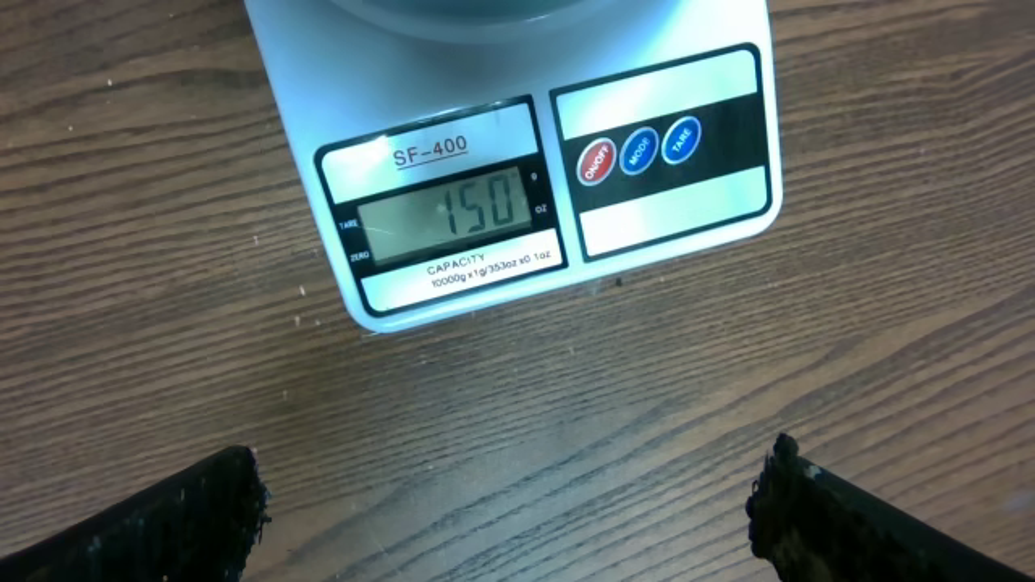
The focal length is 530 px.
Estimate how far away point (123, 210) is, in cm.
17.2
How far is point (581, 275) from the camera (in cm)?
17.7
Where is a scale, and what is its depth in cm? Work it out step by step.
Position in the image: (534, 138)
Edge pixels: (298, 165), (780, 165)
Size in pixels = 780 - 298 = 482 px
Actual size: about 15.4 cm
Depth = focal length * actual size / size in pixels = 530 * 15.4 / 482 = 16.9 cm
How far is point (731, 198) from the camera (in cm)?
17.6
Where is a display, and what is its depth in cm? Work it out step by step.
Position in the image: (473, 209)
Edge pixels: (367, 235), (525, 196)
Size in pixels = sqrt((525 - 367)^2 + (235 - 196)^2) = 163 px
Actual size: about 5.1 cm
Depth = focal length * actual size / size in pixels = 530 * 5.1 / 163 = 16.6 cm
